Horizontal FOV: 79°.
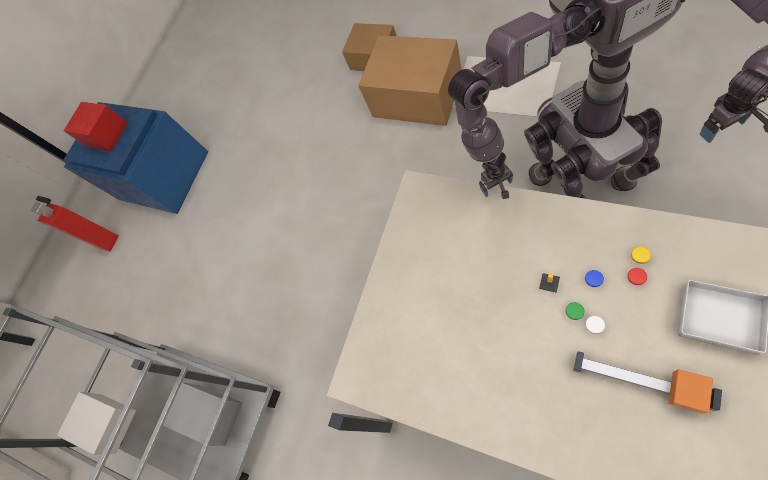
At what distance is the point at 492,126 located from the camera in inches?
58.76

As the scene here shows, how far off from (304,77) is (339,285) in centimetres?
167.5

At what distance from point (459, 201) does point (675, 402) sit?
98.3 centimetres

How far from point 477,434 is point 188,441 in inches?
66.16

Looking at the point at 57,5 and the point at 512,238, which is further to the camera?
the point at 57,5

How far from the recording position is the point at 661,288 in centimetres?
157.4

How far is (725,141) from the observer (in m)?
2.49

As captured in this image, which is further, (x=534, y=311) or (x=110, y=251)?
(x=110, y=251)

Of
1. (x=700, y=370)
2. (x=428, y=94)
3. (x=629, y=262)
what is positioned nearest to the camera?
(x=700, y=370)

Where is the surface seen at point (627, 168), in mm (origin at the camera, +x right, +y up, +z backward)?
(1239, 364, -2390)

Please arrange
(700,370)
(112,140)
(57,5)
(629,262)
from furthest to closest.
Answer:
(57,5)
(112,140)
(629,262)
(700,370)

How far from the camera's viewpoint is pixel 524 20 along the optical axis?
135.3cm

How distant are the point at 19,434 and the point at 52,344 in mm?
563

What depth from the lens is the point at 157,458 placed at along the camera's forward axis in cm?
248.6

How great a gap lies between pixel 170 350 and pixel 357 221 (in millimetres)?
1322

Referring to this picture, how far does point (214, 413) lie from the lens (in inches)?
91.58

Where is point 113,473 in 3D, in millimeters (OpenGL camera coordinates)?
(-1230, -1061, -2135)

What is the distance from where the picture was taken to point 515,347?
162.4cm

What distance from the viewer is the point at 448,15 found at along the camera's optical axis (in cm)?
334.9

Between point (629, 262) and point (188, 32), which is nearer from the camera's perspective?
point (629, 262)

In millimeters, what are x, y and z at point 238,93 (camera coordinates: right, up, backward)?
(-1118, 1126, -3611)

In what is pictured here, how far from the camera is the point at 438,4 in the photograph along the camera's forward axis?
11.203ft

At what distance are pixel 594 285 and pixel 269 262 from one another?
196.9 centimetres
